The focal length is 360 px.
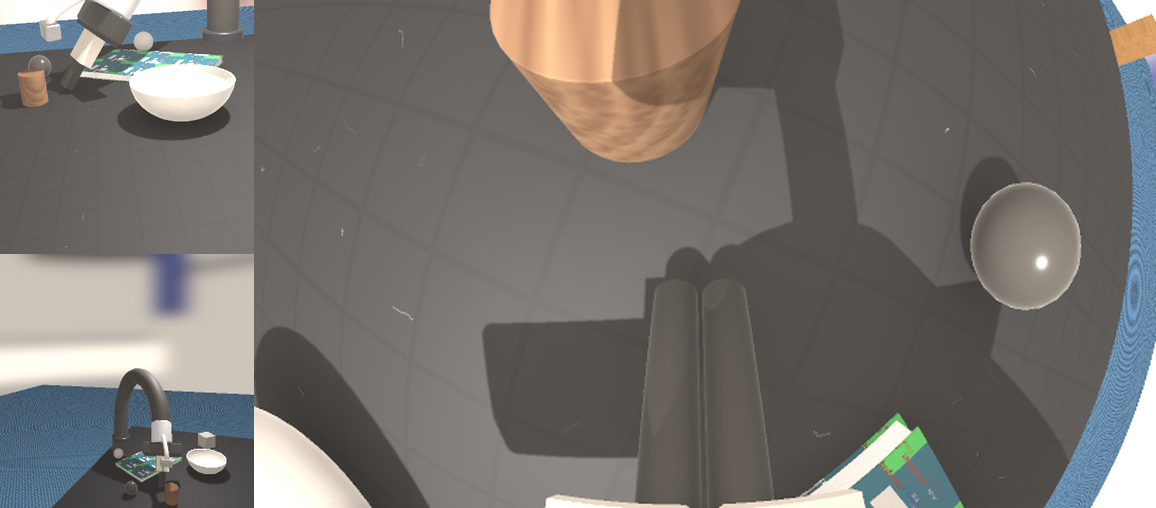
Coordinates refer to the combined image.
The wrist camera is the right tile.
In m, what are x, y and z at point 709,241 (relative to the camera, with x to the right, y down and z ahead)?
(0.001, -0.003, 0.089)

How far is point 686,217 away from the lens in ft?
0.290

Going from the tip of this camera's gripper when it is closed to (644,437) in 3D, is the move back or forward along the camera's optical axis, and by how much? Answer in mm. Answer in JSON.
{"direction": "back", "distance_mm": 34}

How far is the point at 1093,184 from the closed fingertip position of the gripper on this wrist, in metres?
0.231

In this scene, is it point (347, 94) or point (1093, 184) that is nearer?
point (347, 94)

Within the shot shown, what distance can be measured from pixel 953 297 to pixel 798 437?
0.068 metres

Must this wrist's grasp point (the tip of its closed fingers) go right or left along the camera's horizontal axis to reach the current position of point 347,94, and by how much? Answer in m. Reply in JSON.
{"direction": "left", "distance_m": 0.131}

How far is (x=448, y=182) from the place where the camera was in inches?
3.18

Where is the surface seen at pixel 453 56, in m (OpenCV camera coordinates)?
(-0.078, -0.061, 0.079)

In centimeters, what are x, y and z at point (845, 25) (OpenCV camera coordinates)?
(4.5, -7.4, 9.2)

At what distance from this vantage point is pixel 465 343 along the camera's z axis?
0.270 ft

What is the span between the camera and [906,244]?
9.5cm

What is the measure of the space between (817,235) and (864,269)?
1.7 cm

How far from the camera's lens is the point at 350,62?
0.072 m

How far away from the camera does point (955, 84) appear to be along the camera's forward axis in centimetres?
9.7

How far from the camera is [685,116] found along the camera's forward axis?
0.218 feet

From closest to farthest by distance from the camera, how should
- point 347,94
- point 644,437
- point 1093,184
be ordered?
point 644,437 < point 347,94 < point 1093,184

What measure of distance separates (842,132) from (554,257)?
85 millimetres

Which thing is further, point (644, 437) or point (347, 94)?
point (347, 94)

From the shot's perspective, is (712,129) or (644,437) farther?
(712,129)

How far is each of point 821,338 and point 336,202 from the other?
167mm

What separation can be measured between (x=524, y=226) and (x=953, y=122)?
140mm

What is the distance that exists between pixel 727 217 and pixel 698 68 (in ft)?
0.151

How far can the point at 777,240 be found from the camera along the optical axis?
3.58 inches

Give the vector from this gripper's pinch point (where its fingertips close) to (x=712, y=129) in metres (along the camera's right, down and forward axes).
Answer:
(0.003, -0.044, 0.006)

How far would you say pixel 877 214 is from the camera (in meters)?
0.094

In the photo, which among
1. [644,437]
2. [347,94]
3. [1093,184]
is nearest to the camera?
[644,437]
